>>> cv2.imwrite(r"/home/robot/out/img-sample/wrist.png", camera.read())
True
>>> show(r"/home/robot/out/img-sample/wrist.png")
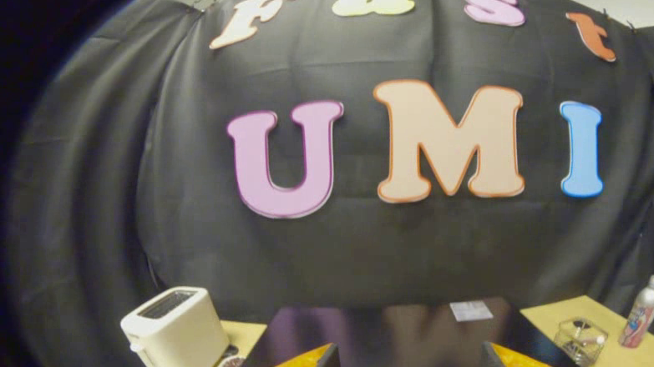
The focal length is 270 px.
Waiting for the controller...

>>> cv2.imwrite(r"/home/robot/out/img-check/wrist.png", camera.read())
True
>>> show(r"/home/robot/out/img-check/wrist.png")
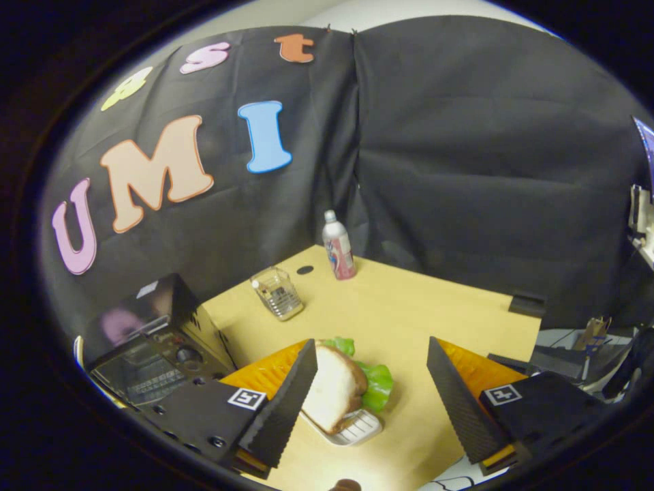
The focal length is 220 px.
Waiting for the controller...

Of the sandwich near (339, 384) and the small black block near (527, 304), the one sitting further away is the small black block.
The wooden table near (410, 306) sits 15.7 inches from the camera.
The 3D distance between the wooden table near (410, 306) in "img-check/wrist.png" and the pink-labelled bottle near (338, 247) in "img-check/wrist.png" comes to 9.3 inches.
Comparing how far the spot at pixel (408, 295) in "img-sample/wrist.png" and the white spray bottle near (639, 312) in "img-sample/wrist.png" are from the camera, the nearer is the white spray bottle near (639, 312) in "img-sample/wrist.png".
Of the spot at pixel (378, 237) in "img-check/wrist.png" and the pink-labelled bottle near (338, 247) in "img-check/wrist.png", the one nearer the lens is the pink-labelled bottle near (338, 247) in "img-check/wrist.png".
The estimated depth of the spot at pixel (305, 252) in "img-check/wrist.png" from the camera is 32.9 inches.
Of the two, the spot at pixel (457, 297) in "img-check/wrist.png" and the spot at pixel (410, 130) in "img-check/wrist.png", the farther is the spot at pixel (410, 130) in "img-check/wrist.png".
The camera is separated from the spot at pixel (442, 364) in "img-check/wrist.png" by 3.7 inches.
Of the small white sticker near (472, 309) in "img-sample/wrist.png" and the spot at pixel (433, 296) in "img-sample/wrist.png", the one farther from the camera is the spot at pixel (433, 296) in "img-sample/wrist.png".
